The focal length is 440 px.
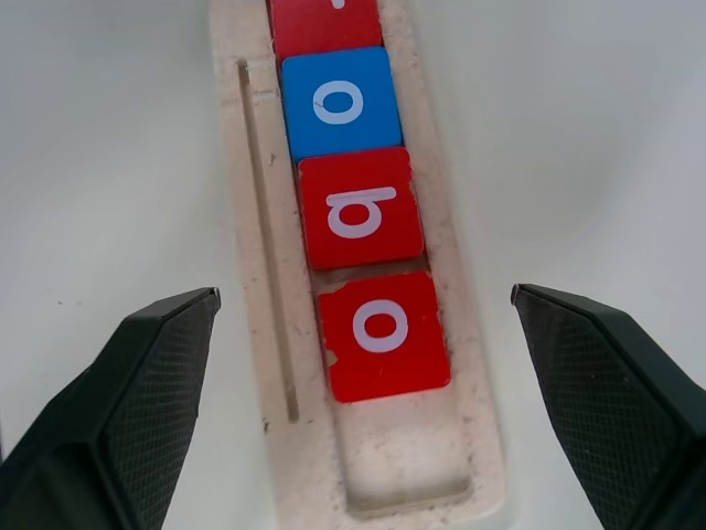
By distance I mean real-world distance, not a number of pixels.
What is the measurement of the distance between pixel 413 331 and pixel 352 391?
2.2 cm

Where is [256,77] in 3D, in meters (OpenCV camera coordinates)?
(-0.028, -0.058, 0.134)

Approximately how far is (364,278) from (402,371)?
26mm

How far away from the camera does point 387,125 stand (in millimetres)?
125

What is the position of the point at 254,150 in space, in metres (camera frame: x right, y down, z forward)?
(-0.027, -0.034, 0.129)

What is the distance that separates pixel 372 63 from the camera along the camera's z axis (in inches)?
5.08

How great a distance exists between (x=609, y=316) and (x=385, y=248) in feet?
0.188

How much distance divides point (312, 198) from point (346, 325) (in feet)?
0.118

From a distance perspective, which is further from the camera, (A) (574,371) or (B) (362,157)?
(B) (362,157)

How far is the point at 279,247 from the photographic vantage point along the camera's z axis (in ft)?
0.408

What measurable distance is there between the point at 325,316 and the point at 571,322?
58 millimetres

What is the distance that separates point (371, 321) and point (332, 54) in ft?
0.265

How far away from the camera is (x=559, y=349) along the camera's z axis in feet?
0.272

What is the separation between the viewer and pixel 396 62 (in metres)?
0.131

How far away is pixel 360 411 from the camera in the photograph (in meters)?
0.114

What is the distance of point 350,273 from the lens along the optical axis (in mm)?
119

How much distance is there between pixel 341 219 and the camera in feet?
0.391

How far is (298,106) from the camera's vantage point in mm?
128

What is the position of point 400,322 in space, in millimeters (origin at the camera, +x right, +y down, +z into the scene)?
(14, 15, 113)

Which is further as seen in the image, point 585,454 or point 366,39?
point 366,39
